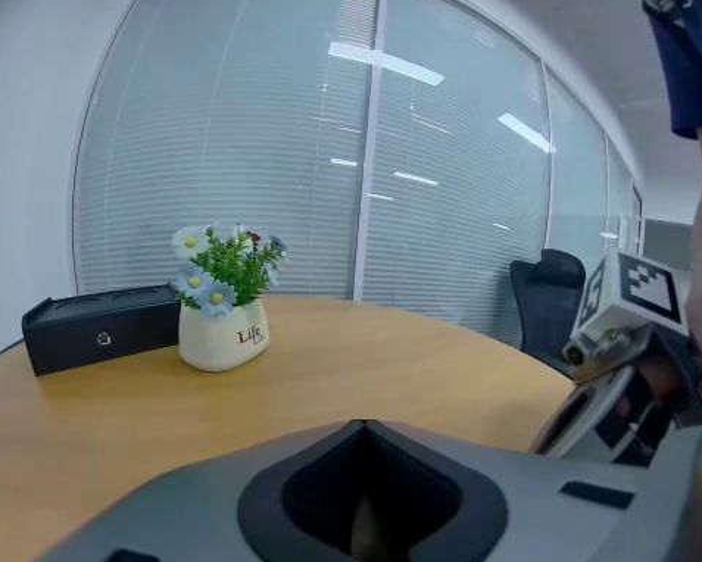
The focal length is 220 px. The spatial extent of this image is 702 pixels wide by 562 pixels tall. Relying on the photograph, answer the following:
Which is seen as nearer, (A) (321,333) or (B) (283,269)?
(A) (321,333)

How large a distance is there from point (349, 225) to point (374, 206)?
0.113 m

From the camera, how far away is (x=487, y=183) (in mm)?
886

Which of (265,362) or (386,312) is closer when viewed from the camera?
(265,362)

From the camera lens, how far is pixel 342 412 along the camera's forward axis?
19.3cm

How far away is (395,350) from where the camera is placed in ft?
1.121

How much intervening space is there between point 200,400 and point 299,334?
0.211 metres

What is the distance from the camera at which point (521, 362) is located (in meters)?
0.309

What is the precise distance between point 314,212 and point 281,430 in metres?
0.687

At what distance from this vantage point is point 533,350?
0.787m

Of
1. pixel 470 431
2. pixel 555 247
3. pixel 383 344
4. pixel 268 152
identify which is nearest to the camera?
pixel 470 431

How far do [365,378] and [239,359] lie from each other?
0.535ft

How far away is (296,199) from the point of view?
0.726 m

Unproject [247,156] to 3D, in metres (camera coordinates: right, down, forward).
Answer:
(-0.336, -0.416, 0.670)

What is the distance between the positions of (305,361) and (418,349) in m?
0.188

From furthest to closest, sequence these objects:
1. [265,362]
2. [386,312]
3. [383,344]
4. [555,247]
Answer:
[555,247] → [386,312] → [383,344] → [265,362]

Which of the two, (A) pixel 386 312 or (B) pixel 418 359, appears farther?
(A) pixel 386 312

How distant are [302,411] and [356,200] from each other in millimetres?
712

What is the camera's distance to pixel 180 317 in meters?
0.244

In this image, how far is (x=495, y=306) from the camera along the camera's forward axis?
3.278ft

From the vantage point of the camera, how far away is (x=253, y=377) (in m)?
0.239

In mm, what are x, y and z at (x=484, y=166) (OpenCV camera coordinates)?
(587, -532, 871)

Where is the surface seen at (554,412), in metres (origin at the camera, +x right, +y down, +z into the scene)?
(0.248, 0.151, 0.179)
